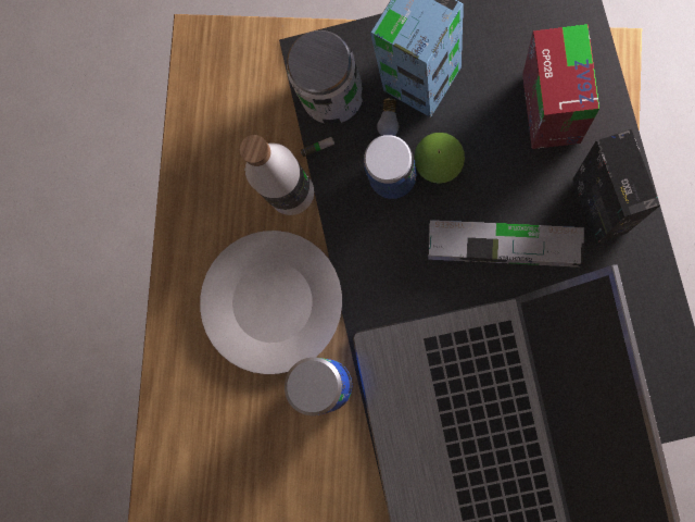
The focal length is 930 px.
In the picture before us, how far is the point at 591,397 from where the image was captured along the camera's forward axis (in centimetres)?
103.3

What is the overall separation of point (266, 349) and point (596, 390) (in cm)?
41.1

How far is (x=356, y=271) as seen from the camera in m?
1.186

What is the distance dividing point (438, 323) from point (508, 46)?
37.3 centimetres

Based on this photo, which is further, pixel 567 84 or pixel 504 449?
pixel 504 449

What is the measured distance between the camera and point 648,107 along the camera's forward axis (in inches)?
74.24

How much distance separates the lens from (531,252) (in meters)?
1.128

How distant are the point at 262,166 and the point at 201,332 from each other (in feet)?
0.959

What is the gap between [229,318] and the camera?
1190 millimetres

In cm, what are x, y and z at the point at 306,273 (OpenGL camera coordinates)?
(-5.2, -1.6, -118.6)

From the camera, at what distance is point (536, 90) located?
41.92 inches

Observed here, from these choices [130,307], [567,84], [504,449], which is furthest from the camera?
[130,307]

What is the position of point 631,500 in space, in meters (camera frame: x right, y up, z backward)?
(0.307, -0.259, -0.992)

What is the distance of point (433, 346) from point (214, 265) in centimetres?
29.7

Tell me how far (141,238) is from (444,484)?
1054 millimetres

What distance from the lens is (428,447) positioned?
113.7 cm

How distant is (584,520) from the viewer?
107.3 cm

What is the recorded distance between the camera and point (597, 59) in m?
1.186

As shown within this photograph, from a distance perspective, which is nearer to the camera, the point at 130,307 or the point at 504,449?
the point at 504,449

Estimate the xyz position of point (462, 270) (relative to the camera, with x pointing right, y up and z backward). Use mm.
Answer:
(145, -12, -1171)

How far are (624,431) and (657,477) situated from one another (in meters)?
0.061

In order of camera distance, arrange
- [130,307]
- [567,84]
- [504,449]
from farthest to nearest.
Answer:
[130,307] → [504,449] → [567,84]
